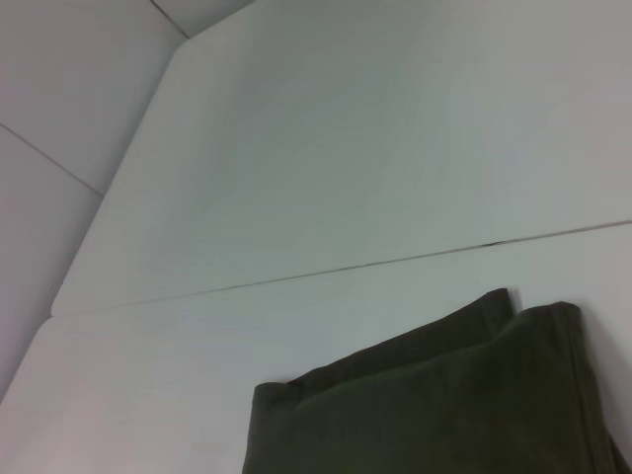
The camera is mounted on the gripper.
Operator: How far is the point at (x=474, y=198) located from the point at (x=253, y=427), in cm?
Robot: 27
Operator: How far is the point at (x=360, y=314) located from the point at (x=242, y=436), in cm?
Robot: 14
Operator: How far is the point at (x=562, y=117) located from the point at (x=256, y=169), in cm?
Robot: 38
Operator: Give me the depth of the point at (x=562, y=117). Use cm.
Robot: 48
Operator: From this vantage point, how far off is the point at (x=213, y=42), in cm?
Robot: 109
Operator: Looking at this photo, what's the depth of the point at (x=256, y=169), in cm?
Robot: 74
Operator: For this image, is the point at (x=253, y=427) less than 120 cm away from the camera? True or false?
Robot: True
